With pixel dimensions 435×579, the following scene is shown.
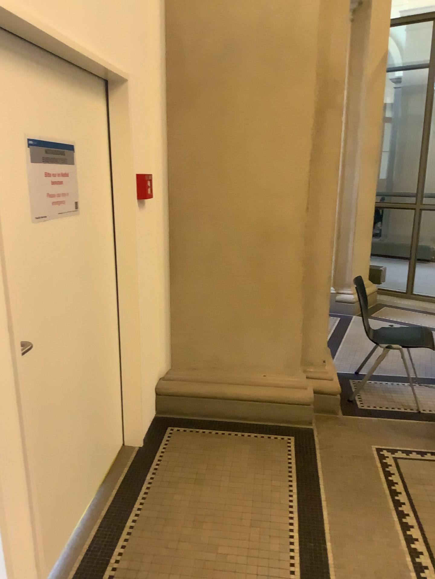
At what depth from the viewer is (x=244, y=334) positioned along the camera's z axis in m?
3.07

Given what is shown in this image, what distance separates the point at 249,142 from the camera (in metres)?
2.79

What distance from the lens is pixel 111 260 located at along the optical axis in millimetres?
2516

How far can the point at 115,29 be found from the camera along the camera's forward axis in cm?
217

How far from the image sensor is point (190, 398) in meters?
3.13

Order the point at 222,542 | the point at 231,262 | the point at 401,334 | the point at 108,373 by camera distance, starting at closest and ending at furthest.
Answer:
the point at 222,542
the point at 108,373
the point at 231,262
the point at 401,334

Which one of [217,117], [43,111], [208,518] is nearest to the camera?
[43,111]

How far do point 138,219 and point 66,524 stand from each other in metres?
1.58

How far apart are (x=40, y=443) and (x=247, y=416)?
158 cm

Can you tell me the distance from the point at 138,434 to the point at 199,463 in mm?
486

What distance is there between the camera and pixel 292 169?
9.18ft

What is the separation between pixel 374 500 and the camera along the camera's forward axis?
2355mm

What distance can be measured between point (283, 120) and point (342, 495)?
6.67ft

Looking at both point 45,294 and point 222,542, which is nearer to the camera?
point 45,294

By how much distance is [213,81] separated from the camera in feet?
9.00

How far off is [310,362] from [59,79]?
7.33 feet

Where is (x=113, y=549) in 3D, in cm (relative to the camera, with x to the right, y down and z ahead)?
(-44, 113, 204)

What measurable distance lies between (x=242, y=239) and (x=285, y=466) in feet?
4.33

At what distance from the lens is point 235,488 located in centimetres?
244

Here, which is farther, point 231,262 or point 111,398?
point 231,262

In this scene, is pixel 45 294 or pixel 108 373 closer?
pixel 45 294

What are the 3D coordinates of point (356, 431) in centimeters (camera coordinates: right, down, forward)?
(85, 92, 295)

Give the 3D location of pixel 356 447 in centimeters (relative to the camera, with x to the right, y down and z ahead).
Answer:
(81, 96, 279)
